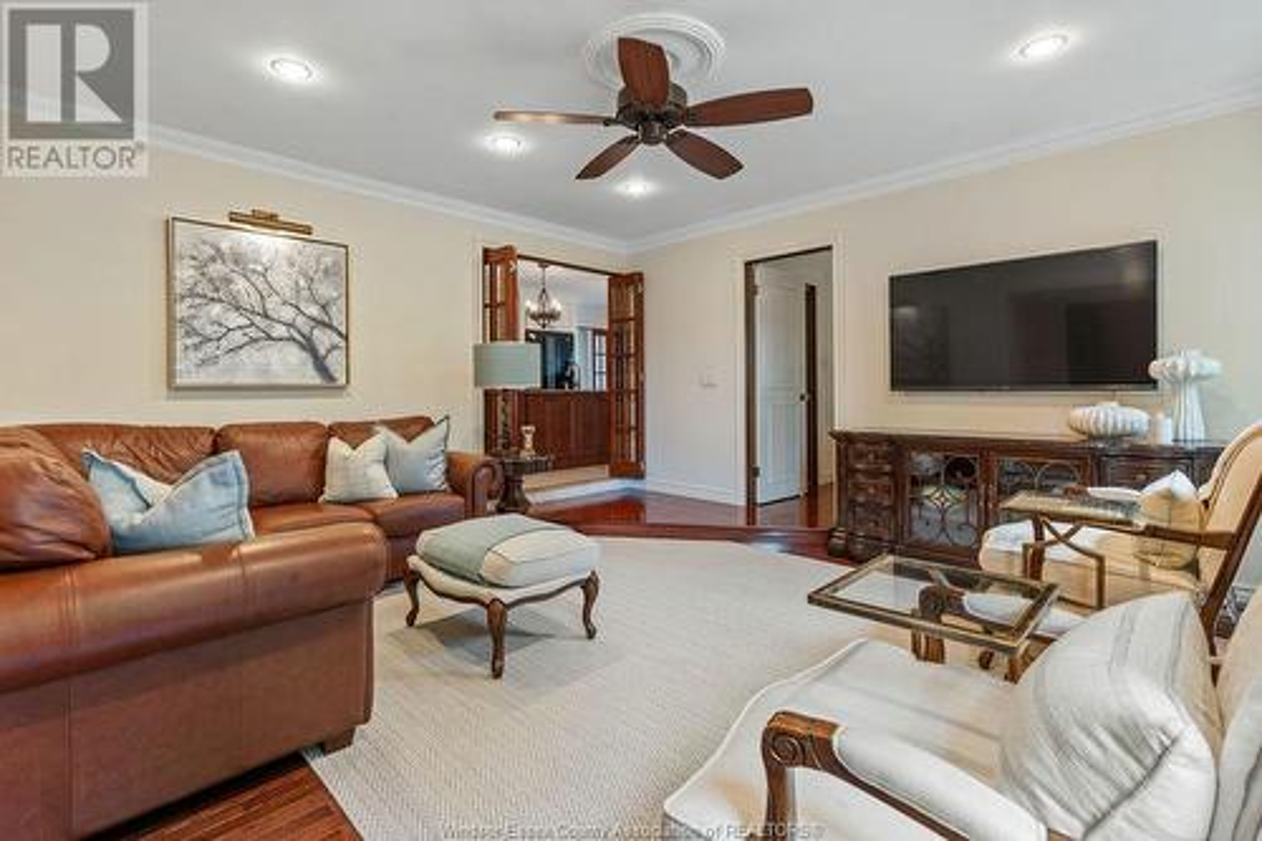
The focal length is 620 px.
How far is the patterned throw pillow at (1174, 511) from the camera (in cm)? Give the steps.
Edges: (1174, 470), (1169, 570)
Real size ≈ 36.0 cm
Size in pixels = √((1174 - 1169)² + (570 - 470)²) = 100 px
Depth = focal length · real size / size in pixels = 620 · 36.0 / 100 = 223.2 cm
